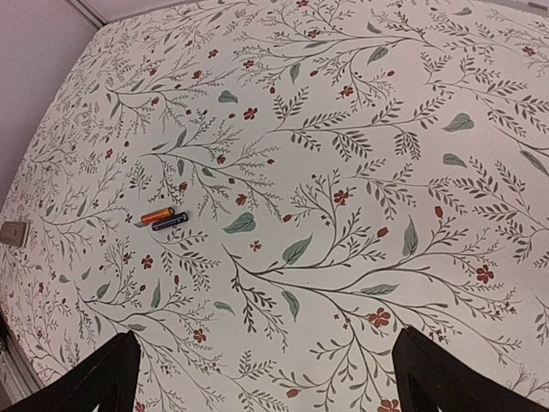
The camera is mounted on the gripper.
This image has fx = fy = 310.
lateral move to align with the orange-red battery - 102 millimetres left
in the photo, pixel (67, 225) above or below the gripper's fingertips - above
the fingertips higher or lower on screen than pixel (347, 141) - lower
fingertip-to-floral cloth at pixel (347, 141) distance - 222 millimetres
